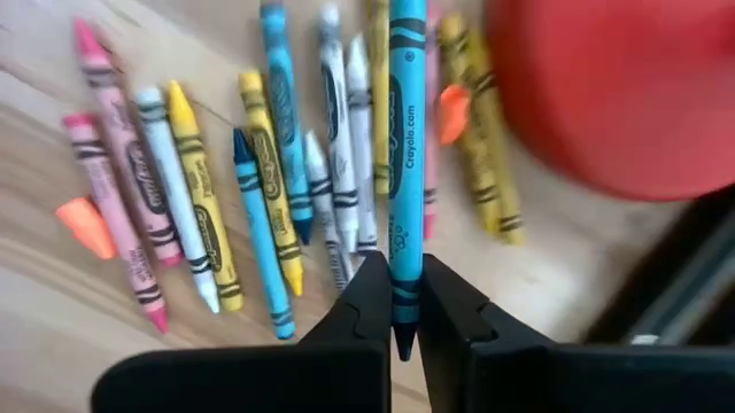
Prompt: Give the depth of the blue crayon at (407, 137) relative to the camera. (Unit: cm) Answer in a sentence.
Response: The z-distance from the camera to the blue crayon at (407, 137) is 8.3 cm.

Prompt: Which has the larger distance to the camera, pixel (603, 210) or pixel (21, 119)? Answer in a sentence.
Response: Of the two, pixel (603, 210) and pixel (21, 119), the farther is pixel (603, 210).

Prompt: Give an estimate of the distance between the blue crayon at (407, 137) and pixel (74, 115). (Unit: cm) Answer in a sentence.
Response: Taking depth into account, the blue crayon at (407, 137) and pixel (74, 115) are 12.5 cm apart.

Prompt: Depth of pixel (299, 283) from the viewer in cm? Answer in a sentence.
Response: The photo places pixel (299, 283) at a depth of 15.9 cm.

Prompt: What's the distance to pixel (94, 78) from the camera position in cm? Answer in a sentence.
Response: The z-distance from the camera to pixel (94, 78) is 12.8 cm.

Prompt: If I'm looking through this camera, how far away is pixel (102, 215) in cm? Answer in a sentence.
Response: The camera depth at pixel (102, 215) is 14.1 cm.

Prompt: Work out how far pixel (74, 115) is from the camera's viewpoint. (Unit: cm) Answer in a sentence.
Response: Pixel (74, 115) is at a depth of 13.1 cm.

